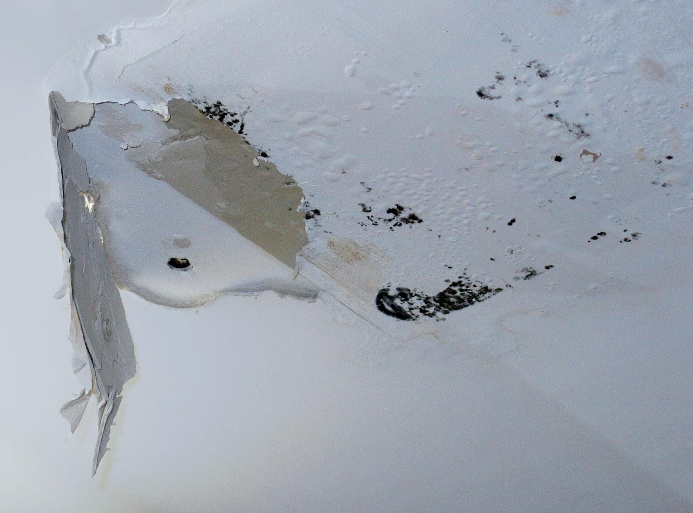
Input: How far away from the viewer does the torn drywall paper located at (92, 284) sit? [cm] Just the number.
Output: 64
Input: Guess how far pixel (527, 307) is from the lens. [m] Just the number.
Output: 0.68
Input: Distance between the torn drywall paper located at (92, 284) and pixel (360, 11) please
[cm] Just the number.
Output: 38
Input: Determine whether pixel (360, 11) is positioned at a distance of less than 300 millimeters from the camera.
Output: No
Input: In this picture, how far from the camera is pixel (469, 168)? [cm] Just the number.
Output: 60
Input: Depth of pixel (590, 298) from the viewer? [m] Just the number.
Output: 0.67
